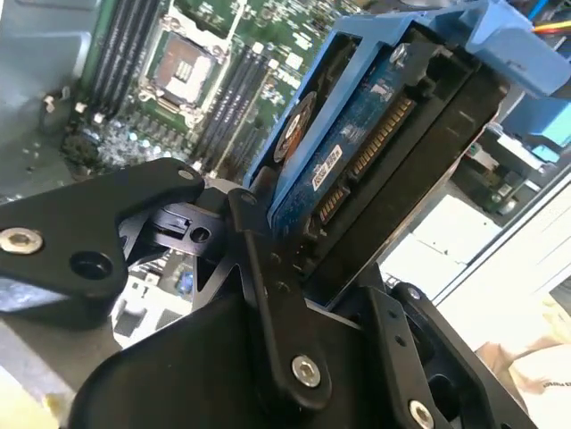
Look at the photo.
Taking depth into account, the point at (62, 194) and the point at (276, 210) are 6.7 cm apart.
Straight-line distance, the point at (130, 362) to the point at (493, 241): 30.9 cm.
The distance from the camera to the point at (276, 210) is 12.6 cm.
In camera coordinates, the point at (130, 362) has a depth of 5.8 cm.
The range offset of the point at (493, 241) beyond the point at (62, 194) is 21.5 cm.
